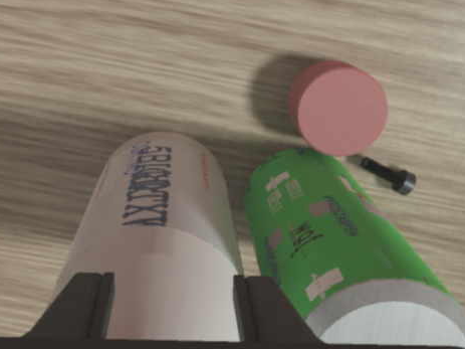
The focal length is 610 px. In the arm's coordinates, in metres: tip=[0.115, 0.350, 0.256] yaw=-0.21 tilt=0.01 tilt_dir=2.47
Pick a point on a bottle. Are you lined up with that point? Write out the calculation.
Bottle: pixel (161, 241)
Going straight down, the gripper lands at: (179, 113)
Gap right in the picture ~ -0.004 m
Gap up in the picture ~ -0.009 m
Picture right, in the arm's axes = (cos(yaw), sin(yaw)) = (cos(-0.21), sin(-0.21)) = (0.978, -0.208)
Picture up, in the arm's axes = (-sin(yaw), cos(yaw)) = (0.208, 0.978)
Move = gap right * picture right + gap up * picture up = -0.004 * (0.978, -0.208) + (-0.009) * (0.208, 0.978) = (-0.006, -0.008) m
Goal = tip + move = (0.115, 0.350) + (-0.006, -0.008) = (0.109, 0.342) m
Distance to move = sqrt((-0.006)**2 + (-0.008)**2) = 0.010 m
Lined up (within 0.02 m)? 0.010 < 0.02, so yes
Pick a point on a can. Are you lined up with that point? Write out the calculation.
Can: pixel (345, 257)
Going straight down, the gripper lands at: (179, 113)
Gap right in the picture ~ 0.049 m
Gap up in the picture ~ -0.015 m
Picture right, in the arm's axes = (cos(yaw), sin(yaw)) = (cos(-0.21), sin(-0.21)) = (0.978, -0.208)
Picture up, in the arm's axes = (-sin(yaw), cos(yaw)) = (0.208, 0.978)
Move = gap right * picture right + gap up * picture up = 0.049 * (0.978, -0.208) + (-0.015) * (0.208, 0.978) = (0.045, -0.025) m
Goal = tip + move = (0.115, 0.350) + (0.045, -0.025) = (0.160, 0.325) m
Distance to move = sqrt(0.045**2 + (-0.025)**2) = 0.051 m
Lined up (within 0.02 m)? 0.051 >= 0.02, so no
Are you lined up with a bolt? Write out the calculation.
Bolt: pixel (397, 179)
Going straight down, the gripper lands at: (179, 113)
Gap right in the picture ~ 0.101 m
Gap up in the picture ~ -0.028 m
Picture right, in the arm's axes = (cos(yaw), sin(yaw)) = (cos(-0.21), sin(-0.21)) = (0.978, -0.208)
Picture up, in the arm's axes = (-sin(yaw), cos(yaw)) = (0.208, 0.978)
Move = gap right * picture right + gap up * picture up = 0.101 * (0.978, -0.208) + (-0.028) * (0.208, 0.978) = (0.093, -0.048) m
Goal = tip + move = (0.115, 0.350) + (0.093, -0.048) = (0.208, 0.302) m
Distance to move = sqrt(0.093**2 + (-0.048)**2) = 0.105 m
Lined up (within 0.02 m)? 0.105 >= 0.02, so no
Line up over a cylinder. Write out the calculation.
Cylinder: pixel (337, 108)
Going straight down, the gripper lands at: (179, 113)
Gap right in the picture ~ 0.068 m
Gap up in the picture ~ 0.009 m
Picture right, in the arm's axes = (cos(yaw), sin(yaw)) = (cos(-0.21), sin(-0.21)) = (0.978, -0.208)
Picture up, in the arm's axes = (-sin(yaw), cos(yaw)) = (0.208, 0.978)
Move = gap right * picture right + gap up * picture up = 0.068 * (0.978, -0.208) + 0.009 * (0.208, 0.978) = (0.068, -0.005) m
Goal = tip + move = (0.115, 0.350) + (0.068, -0.005) = (0.183, 0.345) m
Distance to move = sqrt(0.068**2 + (-0.005)**2) = 0.068 m
Lined up before moving (within 0.02 m)? 0.068 >= 0.02, so no
